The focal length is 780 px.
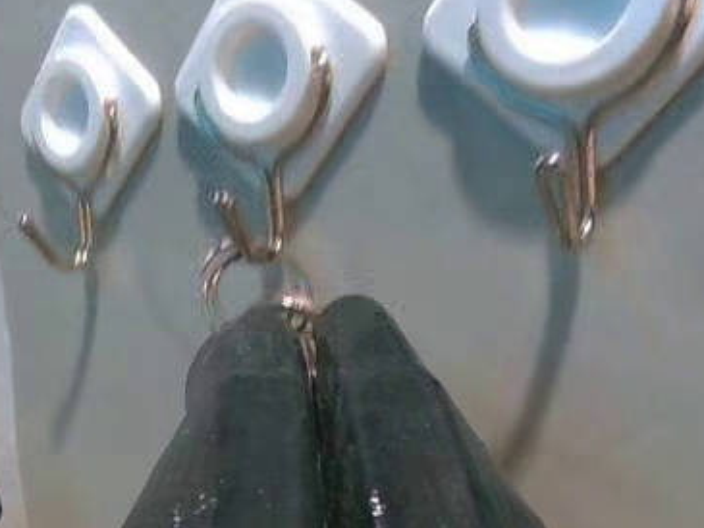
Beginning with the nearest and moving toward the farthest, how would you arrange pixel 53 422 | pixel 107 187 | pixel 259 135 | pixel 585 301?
1. pixel 585 301
2. pixel 259 135
3. pixel 107 187
4. pixel 53 422

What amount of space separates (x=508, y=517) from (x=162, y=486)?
1.10 inches

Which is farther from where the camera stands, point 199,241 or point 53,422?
point 53,422

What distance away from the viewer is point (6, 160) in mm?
206

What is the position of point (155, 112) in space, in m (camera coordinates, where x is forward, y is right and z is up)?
(0.170, -0.044, 0.034)

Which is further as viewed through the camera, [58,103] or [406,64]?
[58,103]

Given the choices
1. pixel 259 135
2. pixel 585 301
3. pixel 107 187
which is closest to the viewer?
pixel 585 301

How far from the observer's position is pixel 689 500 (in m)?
0.12

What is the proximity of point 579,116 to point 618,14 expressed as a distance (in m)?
0.01

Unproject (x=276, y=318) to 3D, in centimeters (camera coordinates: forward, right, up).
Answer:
(8.7, -0.9, -0.6)

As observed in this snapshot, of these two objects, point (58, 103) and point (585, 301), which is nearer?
point (585, 301)

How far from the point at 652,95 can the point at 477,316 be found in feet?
0.14

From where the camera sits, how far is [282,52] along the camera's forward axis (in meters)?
0.15

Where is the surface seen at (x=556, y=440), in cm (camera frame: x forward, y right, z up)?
(13.0, 3.2, -2.8)

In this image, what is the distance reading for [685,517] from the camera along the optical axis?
4.74 inches

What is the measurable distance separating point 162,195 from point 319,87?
4.9cm

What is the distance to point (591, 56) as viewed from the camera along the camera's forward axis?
11.8cm

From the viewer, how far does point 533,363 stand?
0.13m

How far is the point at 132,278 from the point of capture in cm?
18.1

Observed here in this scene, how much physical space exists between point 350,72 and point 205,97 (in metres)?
0.03

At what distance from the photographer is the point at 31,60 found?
0.633 feet

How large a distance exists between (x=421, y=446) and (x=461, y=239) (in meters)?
0.07

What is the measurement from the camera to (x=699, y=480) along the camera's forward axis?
11.9cm
